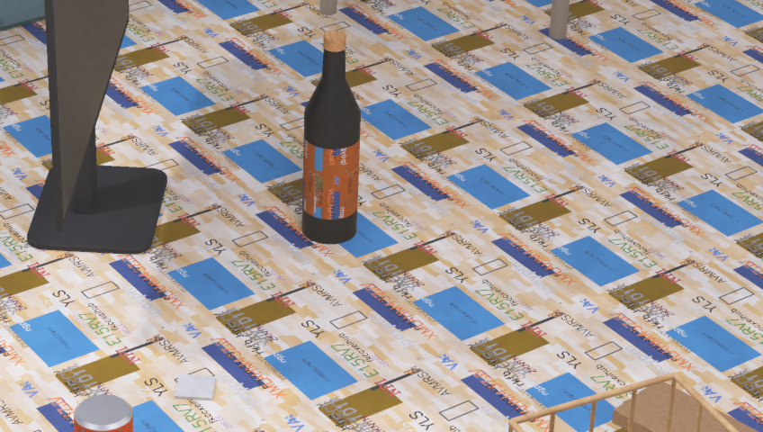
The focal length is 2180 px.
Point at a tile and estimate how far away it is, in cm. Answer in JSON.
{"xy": [195, 387], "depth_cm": 269.3}
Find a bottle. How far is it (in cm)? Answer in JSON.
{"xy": [331, 151], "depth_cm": 291.6}
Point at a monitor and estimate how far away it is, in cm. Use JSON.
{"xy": [76, 98], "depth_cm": 277.2}
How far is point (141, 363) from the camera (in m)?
2.74
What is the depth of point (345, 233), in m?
2.99
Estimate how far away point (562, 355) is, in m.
2.79
